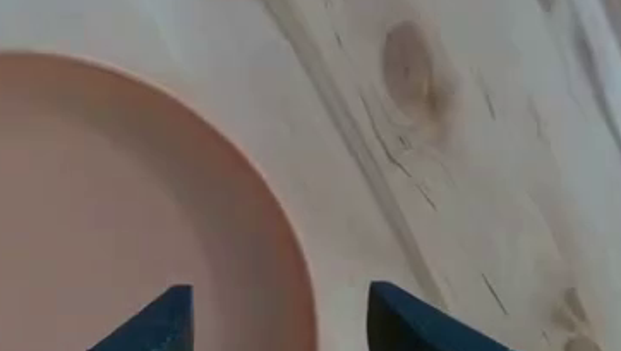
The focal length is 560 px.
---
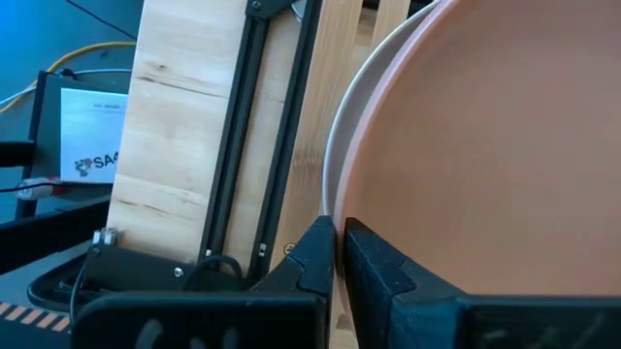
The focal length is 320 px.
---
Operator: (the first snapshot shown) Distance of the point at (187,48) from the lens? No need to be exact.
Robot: 18 cm
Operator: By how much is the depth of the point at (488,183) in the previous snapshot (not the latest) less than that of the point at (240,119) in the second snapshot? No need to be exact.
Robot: 13 cm
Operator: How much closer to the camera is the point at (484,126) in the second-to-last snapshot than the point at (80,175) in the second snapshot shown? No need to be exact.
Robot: 87 cm
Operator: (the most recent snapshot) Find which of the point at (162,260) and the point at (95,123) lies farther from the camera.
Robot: the point at (95,123)
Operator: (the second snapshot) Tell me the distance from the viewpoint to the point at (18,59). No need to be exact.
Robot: 121 cm
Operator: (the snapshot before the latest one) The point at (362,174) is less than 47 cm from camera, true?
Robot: yes
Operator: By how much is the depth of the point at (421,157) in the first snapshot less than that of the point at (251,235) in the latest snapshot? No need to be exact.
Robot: 15 cm
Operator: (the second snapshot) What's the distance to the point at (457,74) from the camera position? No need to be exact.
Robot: 11 cm
